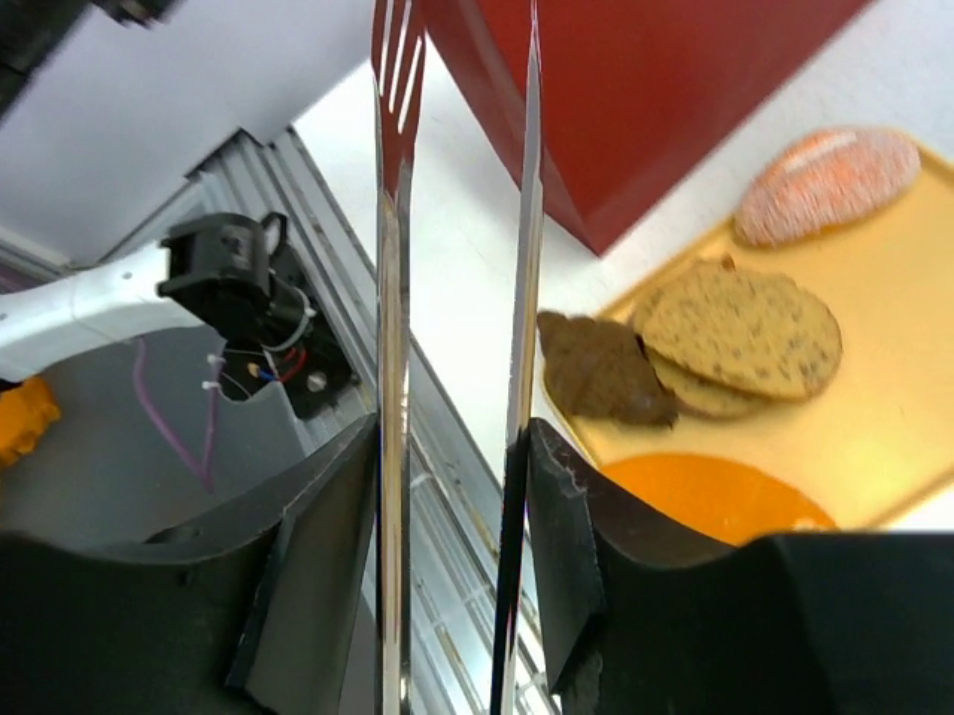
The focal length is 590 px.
Suppose the gripper picks items starting from the bottom of the frame and working up. Which of the brown croissant or the orange loaf does it pick second?
The brown croissant.
Taking x to grow rightward, would the offset dx = x_object - x_centre for the orange loaf be negative or positive?
Positive.
Would it be a mistake to describe the brown croissant as being to the left of the pink roll in this photo?
No.
If things can only be pushed rightward in the camera's view, which of the brown croissant or the pink roll should be pushed to widen the gap between them?
The pink roll.
If the camera swivels sideways, in which direction, left or right, is the orange loaf lost before it is ever centred?
Left.
Scanning the photo from top to bottom, do you reach the pink roll after the orange loaf?
No.
